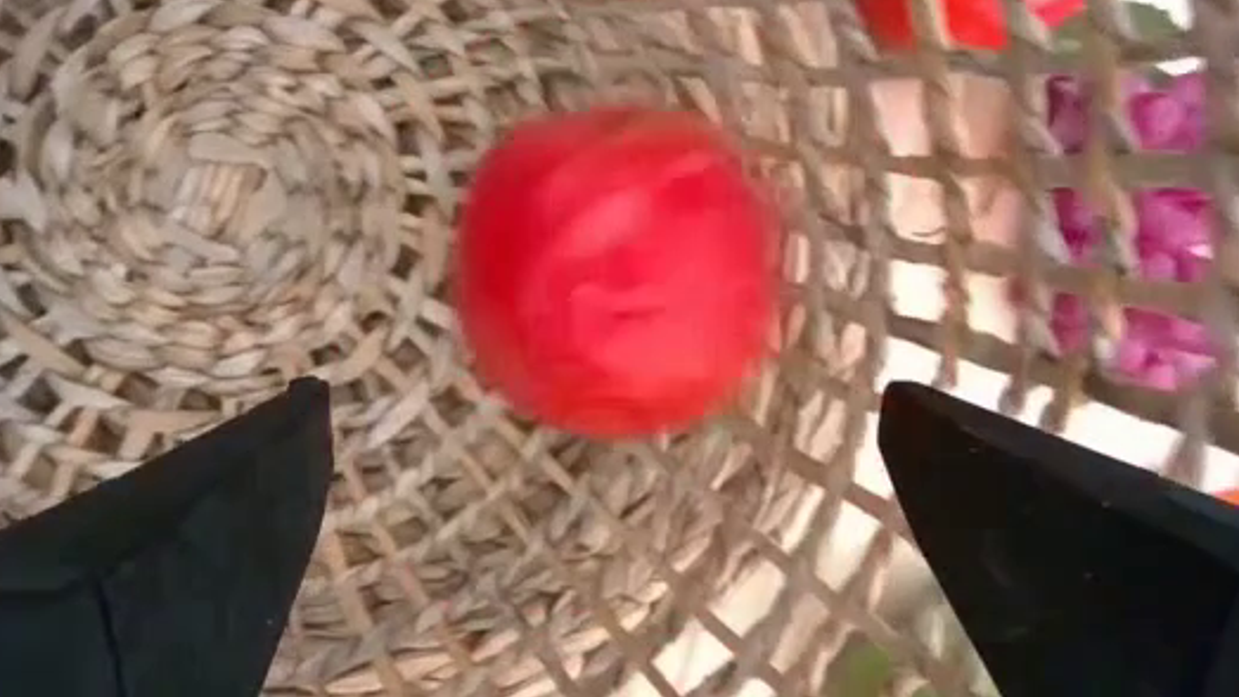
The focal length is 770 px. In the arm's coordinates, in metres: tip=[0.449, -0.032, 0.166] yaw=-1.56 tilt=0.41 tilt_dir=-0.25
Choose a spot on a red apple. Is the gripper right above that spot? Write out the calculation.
Red apple: at (619, 271)
Spot straight below the gripper: (551, 364)
Gap right in the image ≈ 0.015 m
Gap up in the image ≈ 0.022 m
Image right, in the arm's axes = (cos(yaw), sin(yaw)) = (cos(-1.56), sin(-1.56)) = (0.011, -1.000)
Image up, in the arm's axes = (-sin(yaw), cos(yaw)) = (1.000, 0.011)
Move = gap right * image right + gap up * image up = 0.015 * (0.011, -1.000) + 0.022 * (1.000, 0.011) = (0.022, -0.015) m
Target = tip + move = (0.449, -0.032) + (0.022, -0.015) = (0.471, -0.047) m
Length of the move = sqrt(0.022^2 + (-0.015)^2) = 0.027 m
Lined up (within 0.02 m)? 0.027 >= 0.02, so no
